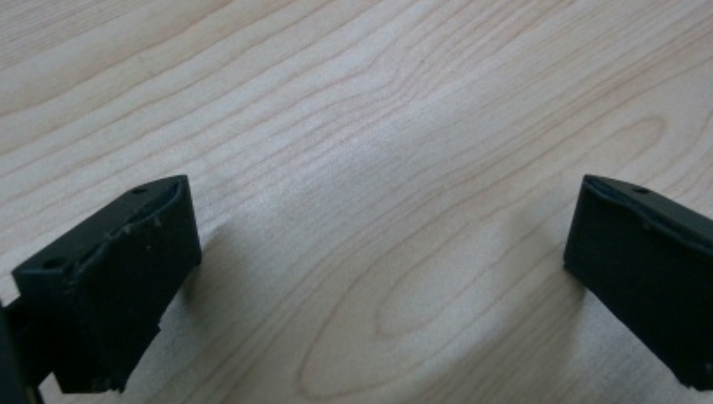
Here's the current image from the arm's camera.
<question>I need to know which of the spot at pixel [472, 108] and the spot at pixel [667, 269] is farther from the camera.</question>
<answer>spot at pixel [472, 108]</answer>
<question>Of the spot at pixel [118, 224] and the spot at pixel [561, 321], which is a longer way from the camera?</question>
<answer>spot at pixel [561, 321]</answer>
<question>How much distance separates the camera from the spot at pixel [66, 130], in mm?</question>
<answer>108</answer>
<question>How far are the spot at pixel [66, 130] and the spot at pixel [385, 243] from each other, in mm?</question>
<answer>98</answer>
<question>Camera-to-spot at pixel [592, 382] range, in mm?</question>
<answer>85</answer>
